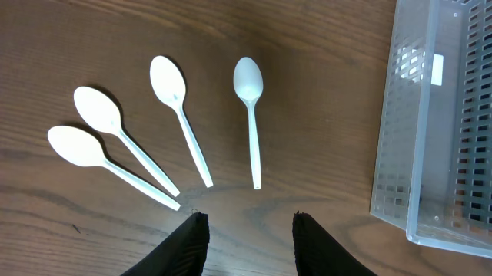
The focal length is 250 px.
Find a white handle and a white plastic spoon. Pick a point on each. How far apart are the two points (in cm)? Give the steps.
White handle: at (144, 187), depth ≈ 29.3 cm
White plastic spoon: at (98, 110), depth ≈ 29.5 cm
Difference in the image plane ≈ 10.7 cm
Depth difference = 29.5 - 29.3 = 0.2 cm
Distance = sqrt(difference in the image plane^2 + depth difference^2) = sqrt(10.7^2 + 0.2^2) = 10.7 cm
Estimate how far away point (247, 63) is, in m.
0.323
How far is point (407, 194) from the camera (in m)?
0.250
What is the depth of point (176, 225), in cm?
29.4
